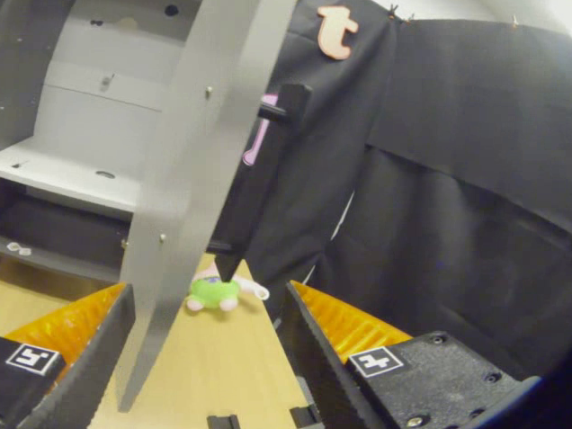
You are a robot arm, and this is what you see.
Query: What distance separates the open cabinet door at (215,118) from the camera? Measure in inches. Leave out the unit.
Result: 4.2
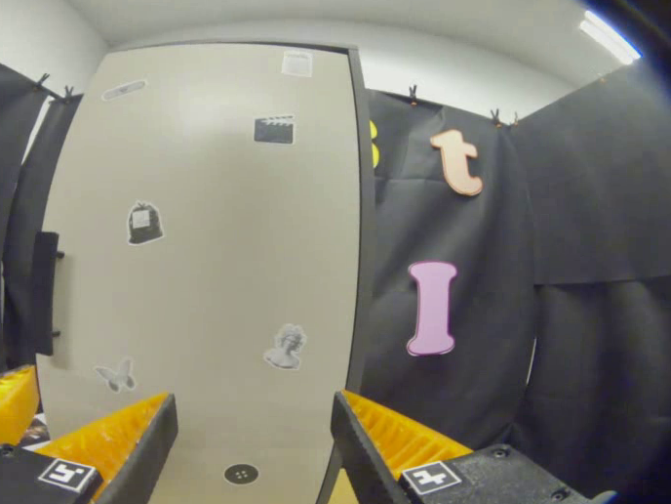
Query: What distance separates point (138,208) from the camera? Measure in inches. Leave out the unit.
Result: 11.9
